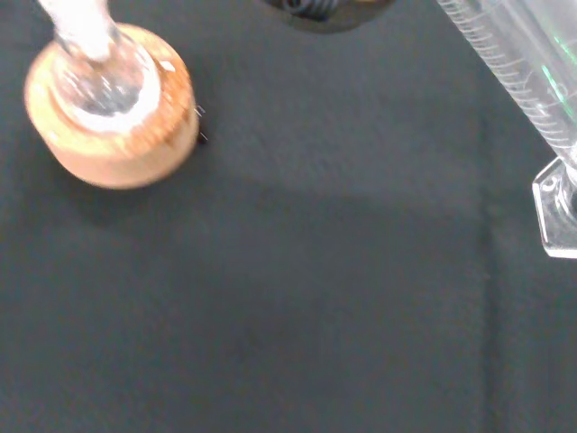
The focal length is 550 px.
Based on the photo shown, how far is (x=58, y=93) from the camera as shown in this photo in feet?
0.845

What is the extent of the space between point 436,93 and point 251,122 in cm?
11.2

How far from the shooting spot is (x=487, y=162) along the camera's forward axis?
0.313m

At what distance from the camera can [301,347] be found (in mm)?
265

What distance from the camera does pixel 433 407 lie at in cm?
25.8

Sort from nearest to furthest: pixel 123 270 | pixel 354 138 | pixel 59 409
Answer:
pixel 59 409
pixel 123 270
pixel 354 138

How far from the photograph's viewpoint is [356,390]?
0.259 meters

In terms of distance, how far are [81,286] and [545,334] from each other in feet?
0.754

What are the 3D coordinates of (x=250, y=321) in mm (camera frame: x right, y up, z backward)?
(-20, -51, -269)

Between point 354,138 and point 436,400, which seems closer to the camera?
point 436,400

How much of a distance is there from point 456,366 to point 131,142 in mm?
190

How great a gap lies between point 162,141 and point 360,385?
0.151 metres

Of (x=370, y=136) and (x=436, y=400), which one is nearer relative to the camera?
(x=436, y=400)

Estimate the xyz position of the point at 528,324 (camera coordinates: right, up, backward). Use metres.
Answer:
(0.118, -0.053, -0.276)

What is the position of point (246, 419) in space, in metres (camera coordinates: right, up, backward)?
(-0.020, -0.092, -0.251)

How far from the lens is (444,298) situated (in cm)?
27.9

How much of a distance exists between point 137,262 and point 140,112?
0.244 feet

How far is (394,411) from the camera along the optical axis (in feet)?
0.842

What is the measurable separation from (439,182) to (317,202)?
0.070m

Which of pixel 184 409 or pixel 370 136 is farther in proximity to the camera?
pixel 370 136

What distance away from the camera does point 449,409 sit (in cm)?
25.8

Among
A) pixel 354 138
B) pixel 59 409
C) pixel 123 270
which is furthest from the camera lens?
pixel 354 138

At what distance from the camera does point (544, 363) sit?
269 millimetres
